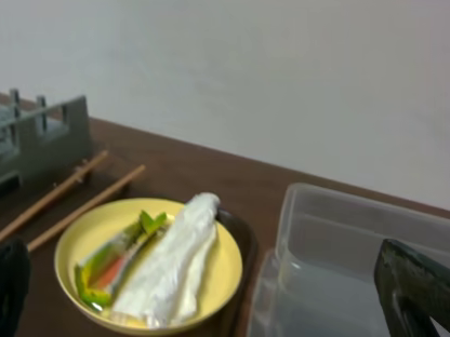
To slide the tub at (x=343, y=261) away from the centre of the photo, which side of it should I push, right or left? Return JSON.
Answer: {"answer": "left"}
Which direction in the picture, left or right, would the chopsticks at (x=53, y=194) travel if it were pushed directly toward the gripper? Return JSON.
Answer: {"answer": "right"}
